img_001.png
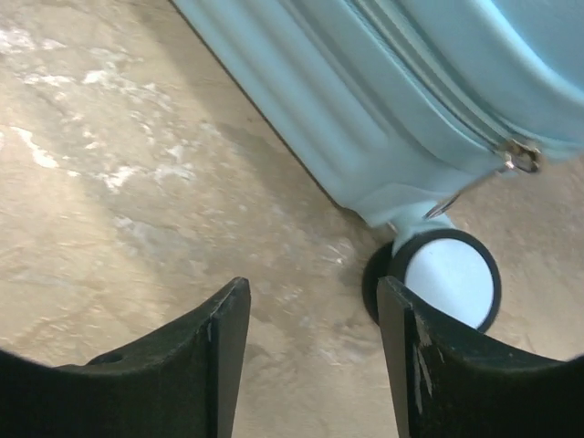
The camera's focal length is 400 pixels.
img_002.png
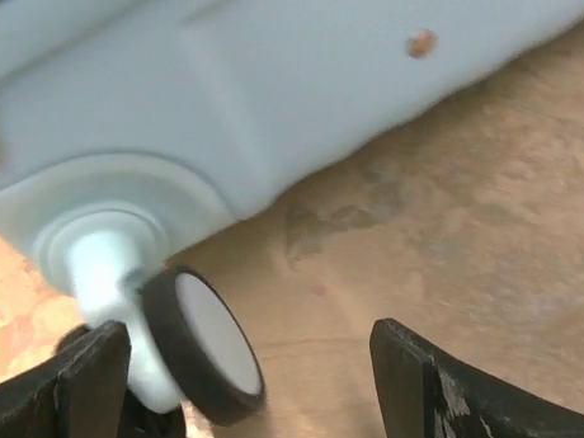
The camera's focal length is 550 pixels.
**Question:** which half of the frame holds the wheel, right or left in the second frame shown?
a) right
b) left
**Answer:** b

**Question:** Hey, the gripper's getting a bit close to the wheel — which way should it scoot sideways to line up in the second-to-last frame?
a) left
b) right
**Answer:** b

